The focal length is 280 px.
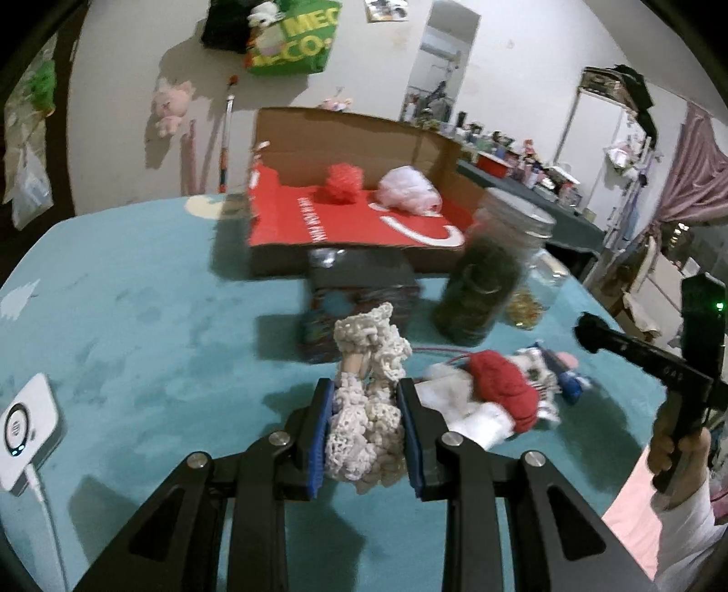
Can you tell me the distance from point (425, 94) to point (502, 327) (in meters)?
4.444

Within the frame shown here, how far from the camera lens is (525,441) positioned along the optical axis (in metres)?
0.164

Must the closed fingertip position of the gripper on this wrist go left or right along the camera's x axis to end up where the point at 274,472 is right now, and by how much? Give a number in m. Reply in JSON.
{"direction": "left", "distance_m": 0.024}

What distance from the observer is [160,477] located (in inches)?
3.85

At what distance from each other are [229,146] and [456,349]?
1261 mm

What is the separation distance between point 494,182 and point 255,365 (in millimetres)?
970

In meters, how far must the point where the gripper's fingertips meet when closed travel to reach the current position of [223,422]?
0.083

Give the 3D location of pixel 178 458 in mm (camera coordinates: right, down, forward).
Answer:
(-99, 76, 109)

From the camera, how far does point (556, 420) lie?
6.63 inches

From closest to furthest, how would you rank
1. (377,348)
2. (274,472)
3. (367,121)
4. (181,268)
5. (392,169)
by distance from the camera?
1. (274,472)
2. (377,348)
3. (181,268)
4. (367,121)
5. (392,169)

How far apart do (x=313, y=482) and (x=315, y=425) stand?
0.021 m

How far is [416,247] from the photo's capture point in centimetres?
24.7

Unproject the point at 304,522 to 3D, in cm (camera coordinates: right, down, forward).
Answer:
(-2.9, 10.0, 10.6)

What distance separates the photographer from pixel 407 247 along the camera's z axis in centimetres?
24.3

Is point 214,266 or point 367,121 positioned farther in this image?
point 367,121

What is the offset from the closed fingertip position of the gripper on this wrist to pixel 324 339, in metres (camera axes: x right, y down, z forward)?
(-0.024, -0.020, 0.035)

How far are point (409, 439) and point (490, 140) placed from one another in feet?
5.397

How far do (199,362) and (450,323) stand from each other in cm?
18.9

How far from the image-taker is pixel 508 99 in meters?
1.087

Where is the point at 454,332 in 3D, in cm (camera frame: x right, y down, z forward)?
(7.3, 1.4, 22.0)

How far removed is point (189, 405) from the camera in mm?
134

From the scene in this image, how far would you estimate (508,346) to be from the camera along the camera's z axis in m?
0.237

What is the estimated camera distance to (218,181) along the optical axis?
1052 millimetres

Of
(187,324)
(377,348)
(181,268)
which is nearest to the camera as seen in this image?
(377,348)

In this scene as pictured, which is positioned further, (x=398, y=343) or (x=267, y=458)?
(x=398, y=343)

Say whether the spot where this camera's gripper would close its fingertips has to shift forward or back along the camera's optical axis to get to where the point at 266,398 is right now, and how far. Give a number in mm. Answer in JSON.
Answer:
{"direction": "forward", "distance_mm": 22}

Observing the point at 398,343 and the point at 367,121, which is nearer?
the point at 398,343
